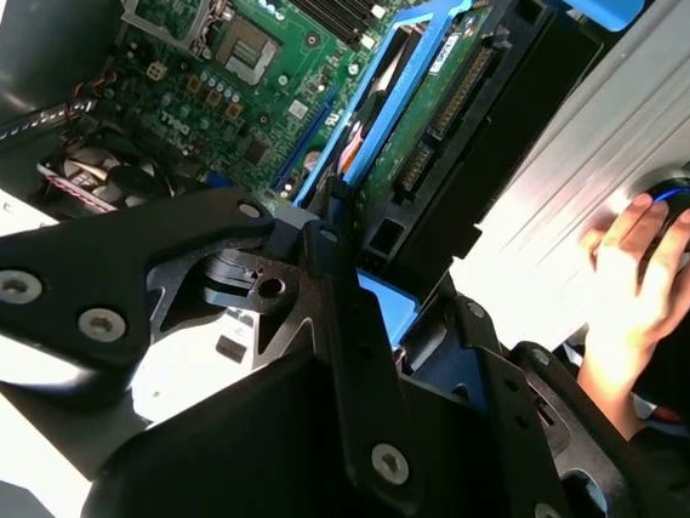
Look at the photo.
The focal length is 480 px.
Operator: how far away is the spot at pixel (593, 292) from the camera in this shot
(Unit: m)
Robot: Approximately 0.460 meters
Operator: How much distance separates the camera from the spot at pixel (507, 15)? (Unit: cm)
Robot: Approximately 10.8 centimeters
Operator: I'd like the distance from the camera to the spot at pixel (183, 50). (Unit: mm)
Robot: Approximately 377 millimeters
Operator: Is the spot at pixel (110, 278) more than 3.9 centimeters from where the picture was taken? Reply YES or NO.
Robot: YES
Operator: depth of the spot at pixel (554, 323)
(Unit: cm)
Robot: Approximately 51.5 centimeters
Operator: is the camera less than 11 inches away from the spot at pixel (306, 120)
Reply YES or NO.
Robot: NO
